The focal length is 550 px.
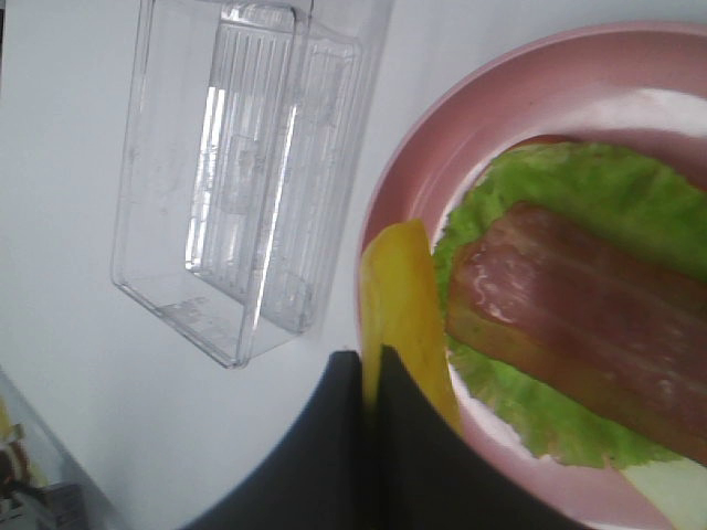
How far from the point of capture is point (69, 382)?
1.805 ft

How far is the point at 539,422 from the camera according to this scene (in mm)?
210

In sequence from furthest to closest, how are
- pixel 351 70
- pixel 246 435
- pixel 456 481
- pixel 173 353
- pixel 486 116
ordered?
pixel 173 353 > pixel 246 435 > pixel 351 70 > pixel 486 116 > pixel 456 481

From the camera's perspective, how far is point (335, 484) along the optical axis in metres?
0.070

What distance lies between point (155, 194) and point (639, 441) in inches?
12.78

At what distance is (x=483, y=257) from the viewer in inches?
8.58

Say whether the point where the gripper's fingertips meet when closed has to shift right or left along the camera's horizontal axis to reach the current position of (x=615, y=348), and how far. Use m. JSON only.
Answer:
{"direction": "right", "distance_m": 0.088}

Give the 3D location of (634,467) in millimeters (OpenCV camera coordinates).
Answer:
(96, 76, 191)

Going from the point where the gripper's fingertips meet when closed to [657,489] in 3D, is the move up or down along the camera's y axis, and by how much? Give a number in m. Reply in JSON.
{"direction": "down", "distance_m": 0.050}

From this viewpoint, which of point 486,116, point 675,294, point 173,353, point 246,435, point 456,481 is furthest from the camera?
point 173,353

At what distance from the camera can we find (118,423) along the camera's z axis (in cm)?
48.7

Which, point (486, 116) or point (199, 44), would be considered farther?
point (199, 44)

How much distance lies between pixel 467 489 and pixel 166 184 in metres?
0.364

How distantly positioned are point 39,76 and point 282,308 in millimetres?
404

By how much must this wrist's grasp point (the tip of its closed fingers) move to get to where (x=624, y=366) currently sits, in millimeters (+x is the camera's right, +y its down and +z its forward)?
(90, 9, 65)

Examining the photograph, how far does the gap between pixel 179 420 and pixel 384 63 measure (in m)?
0.304

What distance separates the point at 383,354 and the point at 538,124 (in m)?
0.150

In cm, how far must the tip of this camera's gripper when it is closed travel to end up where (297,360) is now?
21.7

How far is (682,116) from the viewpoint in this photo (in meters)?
0.195

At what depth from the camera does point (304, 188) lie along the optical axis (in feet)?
1.047

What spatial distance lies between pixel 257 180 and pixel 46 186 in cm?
32.4

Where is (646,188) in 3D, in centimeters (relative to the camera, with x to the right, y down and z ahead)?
(9.6, -1.9, 18.3)

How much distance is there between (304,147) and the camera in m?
0.318

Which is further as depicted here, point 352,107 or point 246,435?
point 246,435

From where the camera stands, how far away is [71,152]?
1.696 ft

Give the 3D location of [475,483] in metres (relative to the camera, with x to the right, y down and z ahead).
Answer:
(0.015, 0.029, 0.069)
